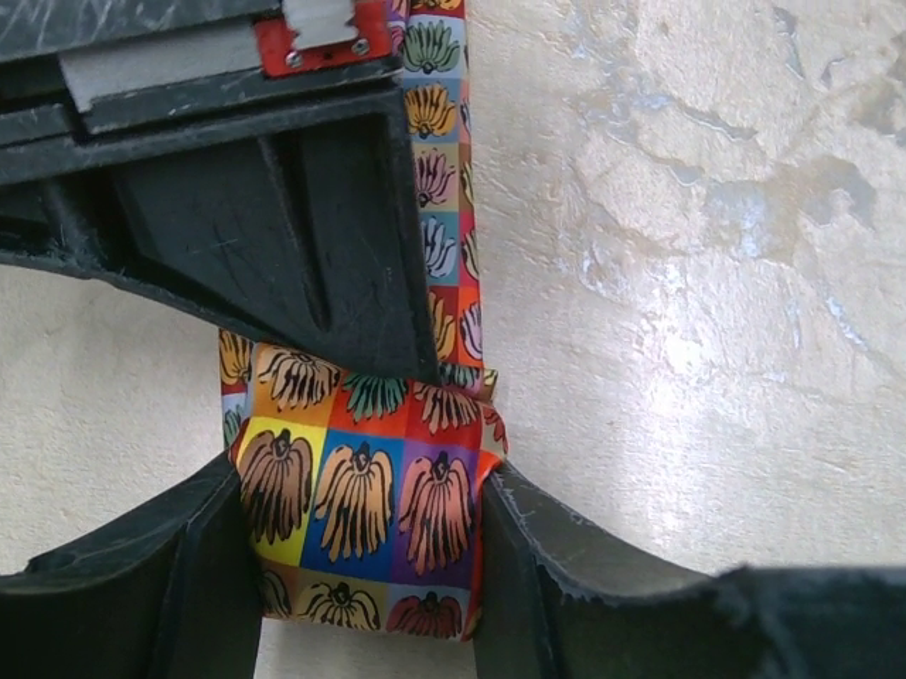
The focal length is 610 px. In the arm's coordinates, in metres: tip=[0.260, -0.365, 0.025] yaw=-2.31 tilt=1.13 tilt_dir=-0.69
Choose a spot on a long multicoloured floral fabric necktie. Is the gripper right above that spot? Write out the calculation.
Long multicoloured floral fabric necktie: pixel (364, 453)
Spot straight below the gripper: (369, 442)
Offset right in the image ≈ 0.004 m
Offset up in the image ≈ -0.006 m
Image right, in the arm's axes = (cos(yaw), sin(yaw)) = (cos(-2.31), sin(-2.31)) = (-0.674, -0.739)
Image up, in the arm's axes = (-sin(yaw), cos(yaw)) = (0.739, -0.674)
Move = offset right * image right + offset up * image up = 0.004 * (-0.674, -0.739) + (-0.006) * (0.739, -0.674) = (-0.007, 0.001) m
New position = tip + move = (0.260, -0.365) + (-0.007, 0.001) = (0.253, -0.364) m
Distance to move = sqrt((-0.007)^2 + 0.001^2) = 0.007 m
Lined up (within 0.02 m)? 0.007 < 0.02, so yes
